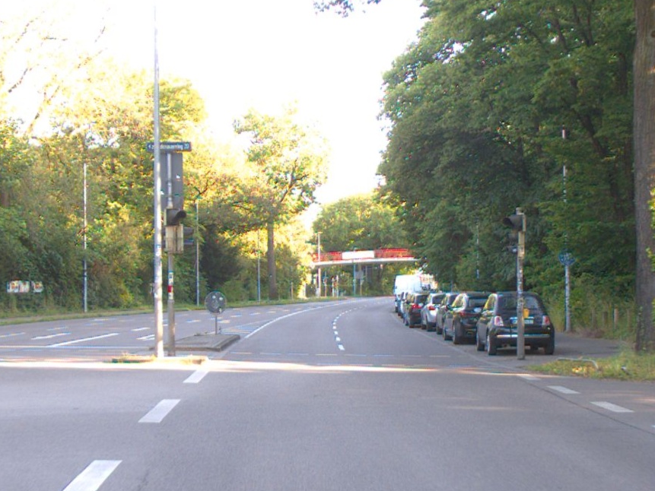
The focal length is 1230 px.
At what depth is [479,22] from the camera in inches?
1376

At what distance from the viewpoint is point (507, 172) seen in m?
54.0

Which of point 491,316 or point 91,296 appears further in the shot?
point 91,296

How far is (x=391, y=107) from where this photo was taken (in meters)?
51.8

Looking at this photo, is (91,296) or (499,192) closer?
(499,192)

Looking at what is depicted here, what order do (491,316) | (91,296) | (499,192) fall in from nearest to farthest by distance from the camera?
1. (491,316)
2. (499,192)
3. (91,296)

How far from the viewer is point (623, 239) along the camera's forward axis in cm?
3756

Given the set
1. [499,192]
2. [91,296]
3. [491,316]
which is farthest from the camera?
[91,296]

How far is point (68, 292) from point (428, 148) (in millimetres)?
26917

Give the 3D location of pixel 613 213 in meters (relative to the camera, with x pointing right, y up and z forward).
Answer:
(9.04, 0.94, 39.03)

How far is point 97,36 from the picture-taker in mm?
66693

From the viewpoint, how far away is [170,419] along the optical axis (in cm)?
1429

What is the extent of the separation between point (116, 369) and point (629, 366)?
364 inches

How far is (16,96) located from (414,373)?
160 feet

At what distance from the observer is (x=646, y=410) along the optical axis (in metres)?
15.7

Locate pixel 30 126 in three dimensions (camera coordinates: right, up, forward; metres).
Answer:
(-16.23, 6.19, 66.96)

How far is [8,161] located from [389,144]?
58.2 feet

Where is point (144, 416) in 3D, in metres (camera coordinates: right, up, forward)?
(-2.19, -1.95, 14.63)

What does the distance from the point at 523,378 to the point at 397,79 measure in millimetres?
34615

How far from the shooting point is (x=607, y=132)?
34.2 metres

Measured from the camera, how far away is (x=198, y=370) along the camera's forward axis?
22.5 meters

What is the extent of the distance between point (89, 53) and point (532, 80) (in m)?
36.7

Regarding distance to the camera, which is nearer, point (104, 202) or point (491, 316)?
point (491, 316)
